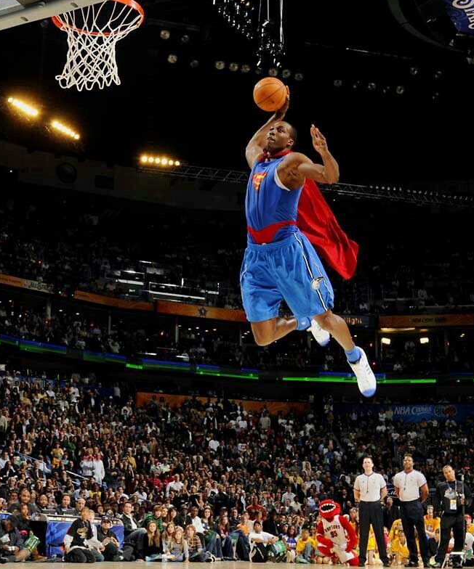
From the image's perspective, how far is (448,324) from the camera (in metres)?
36.1

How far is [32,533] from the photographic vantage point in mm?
13890

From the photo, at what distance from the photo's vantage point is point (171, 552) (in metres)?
15.6

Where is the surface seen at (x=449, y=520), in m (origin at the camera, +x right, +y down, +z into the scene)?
(3.23, 3.58, 11.85)

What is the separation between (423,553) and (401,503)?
794 millimetres

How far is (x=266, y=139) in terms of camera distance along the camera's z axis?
26.1ft

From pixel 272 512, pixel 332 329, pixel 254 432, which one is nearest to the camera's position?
pixel 332 329

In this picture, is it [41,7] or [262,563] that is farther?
[262,563]

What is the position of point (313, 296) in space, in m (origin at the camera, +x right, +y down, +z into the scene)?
(0.75, 0.12, 7.68)

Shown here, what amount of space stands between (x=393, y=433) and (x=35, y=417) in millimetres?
15356

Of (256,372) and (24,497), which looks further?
(256,372)

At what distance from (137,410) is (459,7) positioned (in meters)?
20.4

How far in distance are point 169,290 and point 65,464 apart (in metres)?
15.5

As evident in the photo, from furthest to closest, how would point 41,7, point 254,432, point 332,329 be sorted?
point 254,432 → point 332,329 → point 41,7

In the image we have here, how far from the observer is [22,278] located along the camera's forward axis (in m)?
30.6

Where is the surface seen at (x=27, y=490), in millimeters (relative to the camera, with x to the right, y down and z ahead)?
(-4057, 4014, 15179)

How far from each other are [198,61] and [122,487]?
45.6 ft

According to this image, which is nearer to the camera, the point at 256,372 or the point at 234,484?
the point at 234,484

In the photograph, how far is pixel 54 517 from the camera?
15406 millimetres

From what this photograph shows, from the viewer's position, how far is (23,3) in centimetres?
613

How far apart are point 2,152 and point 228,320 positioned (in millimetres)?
12480

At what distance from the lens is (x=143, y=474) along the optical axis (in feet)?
75.5

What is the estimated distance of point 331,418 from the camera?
33.3m
